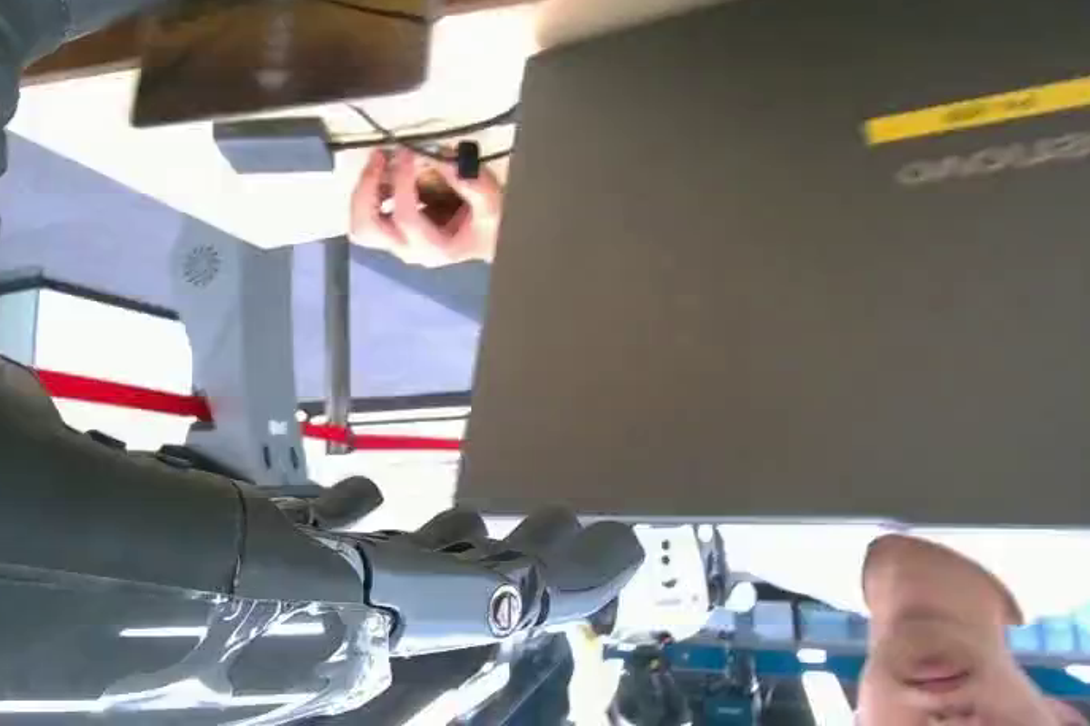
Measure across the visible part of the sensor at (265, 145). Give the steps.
Real size ≈ 6.7 cm
Opposite edges: (218, 147), (327, 144)
Size in pixels = √((327 - 218)² + (147 - 144)²) = 109 px
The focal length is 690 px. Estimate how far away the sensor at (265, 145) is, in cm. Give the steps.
Distance from the camera = focal length · real size / size in pixels = 690 · 6.7 / 109 = 42.4 cm
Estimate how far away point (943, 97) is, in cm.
24.3
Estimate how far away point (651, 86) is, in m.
0.309
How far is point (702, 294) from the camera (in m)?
0.242
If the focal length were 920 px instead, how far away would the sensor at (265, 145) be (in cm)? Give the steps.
Distance from the camera = focal length · real size / size in pixels = 920 · 6.7 / 109 = 56.6 cm
